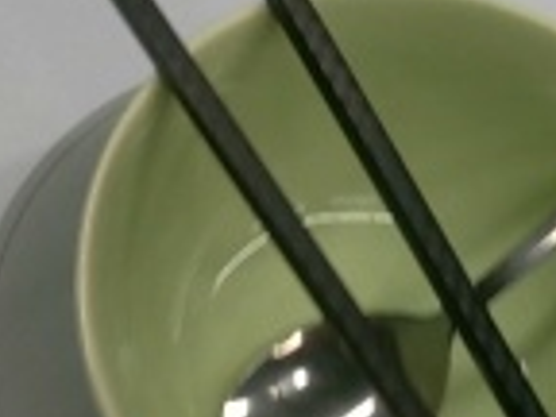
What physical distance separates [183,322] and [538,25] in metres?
0.094

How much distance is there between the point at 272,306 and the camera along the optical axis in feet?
0.622

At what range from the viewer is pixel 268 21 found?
15.8 cm

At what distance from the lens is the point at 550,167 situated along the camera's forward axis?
0.604ft

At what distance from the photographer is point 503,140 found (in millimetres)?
186

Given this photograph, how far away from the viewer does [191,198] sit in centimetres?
17.0

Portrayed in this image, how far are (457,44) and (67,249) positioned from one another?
99 mm

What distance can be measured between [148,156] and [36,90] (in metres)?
0.083

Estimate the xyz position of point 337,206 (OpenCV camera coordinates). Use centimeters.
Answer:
(1.3, 0.0, 19.6)

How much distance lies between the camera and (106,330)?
0.131 meters

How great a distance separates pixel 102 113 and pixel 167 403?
0.275ft

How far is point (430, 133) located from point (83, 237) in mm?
90

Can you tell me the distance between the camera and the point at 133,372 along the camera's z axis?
0.491ft

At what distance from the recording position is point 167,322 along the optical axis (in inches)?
6.78

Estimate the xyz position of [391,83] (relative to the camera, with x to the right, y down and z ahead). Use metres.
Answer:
(0.024, -0.026, 0.180)

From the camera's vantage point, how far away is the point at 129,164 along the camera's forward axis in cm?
14.3

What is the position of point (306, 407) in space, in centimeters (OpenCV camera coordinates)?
(0.5, 3.9, 16.3)
